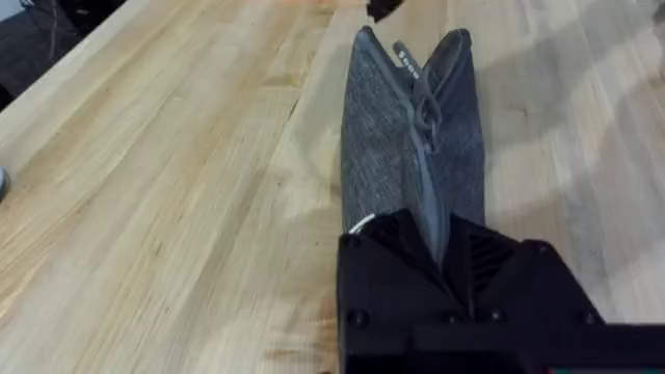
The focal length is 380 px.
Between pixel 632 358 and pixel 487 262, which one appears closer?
pixel 632 358

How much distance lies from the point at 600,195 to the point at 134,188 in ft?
1.195

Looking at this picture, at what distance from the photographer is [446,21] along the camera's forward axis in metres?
0.445

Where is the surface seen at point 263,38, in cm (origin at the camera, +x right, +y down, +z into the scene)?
(-7.9, -18.2, 45.4)

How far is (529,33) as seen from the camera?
0.415 metres

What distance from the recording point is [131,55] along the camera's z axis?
458 millimetres

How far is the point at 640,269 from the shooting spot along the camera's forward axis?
0.785ft

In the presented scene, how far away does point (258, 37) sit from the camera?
0.457 m

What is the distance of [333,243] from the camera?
0.269m

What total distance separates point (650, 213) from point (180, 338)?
0.327 meters

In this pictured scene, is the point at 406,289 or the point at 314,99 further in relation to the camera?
the point at 314,99

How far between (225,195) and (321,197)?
7.8 centimetres

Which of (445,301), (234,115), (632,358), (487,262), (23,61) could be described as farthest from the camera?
(23,61)

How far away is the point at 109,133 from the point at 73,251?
0.437ft

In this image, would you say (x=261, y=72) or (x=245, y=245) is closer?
(x=245, y=245)

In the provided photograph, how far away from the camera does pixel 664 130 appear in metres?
0.310

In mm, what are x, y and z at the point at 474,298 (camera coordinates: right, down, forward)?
(43, 32, 113)

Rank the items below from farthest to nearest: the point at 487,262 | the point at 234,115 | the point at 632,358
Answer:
1. the point at 234,115
2. the point at 487,262
3. the point at 632,358

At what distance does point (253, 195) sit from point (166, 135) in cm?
12.2

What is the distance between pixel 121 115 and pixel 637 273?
1.473ft

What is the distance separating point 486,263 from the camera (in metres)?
0.131

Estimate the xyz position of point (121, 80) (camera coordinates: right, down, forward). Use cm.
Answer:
(-23.4, -12.4, 42.5)

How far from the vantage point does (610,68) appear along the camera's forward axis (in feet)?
1.201
